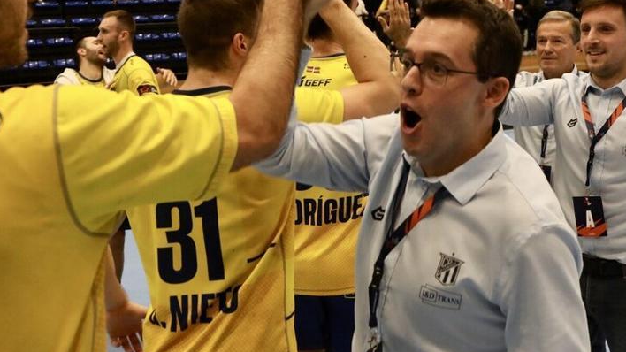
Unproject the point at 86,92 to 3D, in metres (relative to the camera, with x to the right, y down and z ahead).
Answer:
(-0.40, -0.15, 1.42)

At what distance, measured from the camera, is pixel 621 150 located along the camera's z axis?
12.1 feet

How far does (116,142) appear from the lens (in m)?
1.39

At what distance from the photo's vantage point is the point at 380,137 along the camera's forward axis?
2.35 meters

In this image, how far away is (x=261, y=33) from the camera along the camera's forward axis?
1637mm

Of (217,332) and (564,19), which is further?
(564,19)

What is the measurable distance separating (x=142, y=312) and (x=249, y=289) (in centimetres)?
44

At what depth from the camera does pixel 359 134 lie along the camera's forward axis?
2.35m

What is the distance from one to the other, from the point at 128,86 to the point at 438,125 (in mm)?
5184

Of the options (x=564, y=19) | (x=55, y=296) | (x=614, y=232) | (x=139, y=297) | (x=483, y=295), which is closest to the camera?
(x=55, y=296)

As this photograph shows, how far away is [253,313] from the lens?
2.66m

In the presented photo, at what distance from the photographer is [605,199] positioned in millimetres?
3725

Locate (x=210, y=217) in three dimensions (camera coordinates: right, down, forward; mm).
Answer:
(-322, 130, 2605)

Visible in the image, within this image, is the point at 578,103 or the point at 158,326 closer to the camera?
the point at 158,326

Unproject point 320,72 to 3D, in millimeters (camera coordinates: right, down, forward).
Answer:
(38, -547, 4360)

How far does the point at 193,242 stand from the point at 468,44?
1.08 m

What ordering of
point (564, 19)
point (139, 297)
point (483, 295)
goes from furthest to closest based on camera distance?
point (139, 297) → point (564, 19) → point (483, 295)

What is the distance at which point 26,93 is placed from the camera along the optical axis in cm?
142

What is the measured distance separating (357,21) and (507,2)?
989 millimetres

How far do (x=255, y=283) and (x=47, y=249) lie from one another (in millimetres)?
1291

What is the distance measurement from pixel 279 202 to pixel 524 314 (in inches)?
41.1

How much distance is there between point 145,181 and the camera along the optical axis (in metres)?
1.43
